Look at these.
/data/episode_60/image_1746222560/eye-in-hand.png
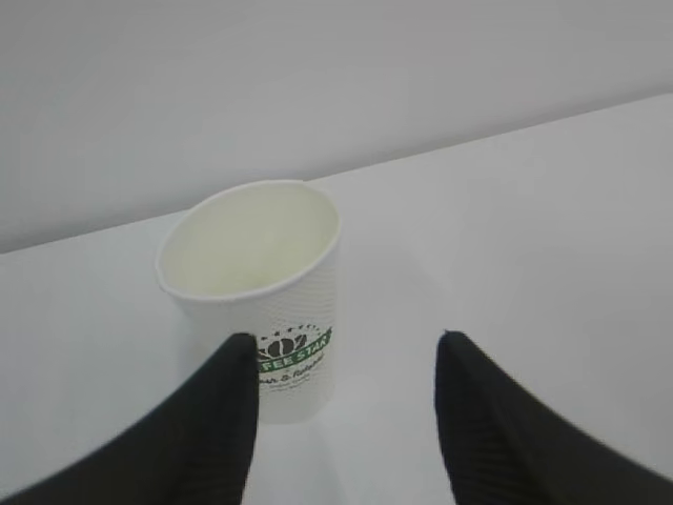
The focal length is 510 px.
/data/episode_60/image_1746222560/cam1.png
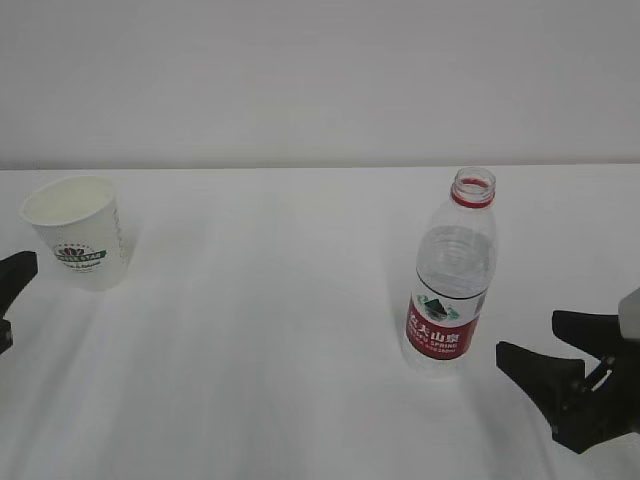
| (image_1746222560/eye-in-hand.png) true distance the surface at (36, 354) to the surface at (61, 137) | 19.7 cm. |
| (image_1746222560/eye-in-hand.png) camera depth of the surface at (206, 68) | 46.4 cm. |
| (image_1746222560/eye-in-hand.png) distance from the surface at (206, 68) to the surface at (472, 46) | 26.8 cm. |
